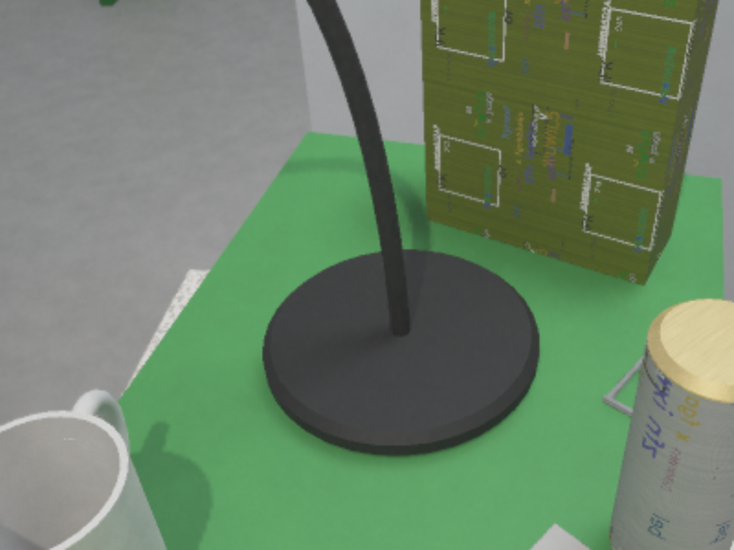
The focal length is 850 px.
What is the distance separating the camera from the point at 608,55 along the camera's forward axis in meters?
0.449

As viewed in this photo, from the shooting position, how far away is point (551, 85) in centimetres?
47.8

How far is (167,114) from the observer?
2.469 m

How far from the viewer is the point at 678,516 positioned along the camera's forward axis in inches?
13.01

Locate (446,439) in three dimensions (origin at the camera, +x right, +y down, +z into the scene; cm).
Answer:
(4.1, 8.4, 42.9)

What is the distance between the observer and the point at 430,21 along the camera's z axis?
1.635 feet

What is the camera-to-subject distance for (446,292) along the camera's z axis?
50.8cm

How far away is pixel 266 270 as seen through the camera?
1.853ft

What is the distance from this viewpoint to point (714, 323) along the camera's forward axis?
0.308 meters

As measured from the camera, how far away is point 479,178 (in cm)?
54.7
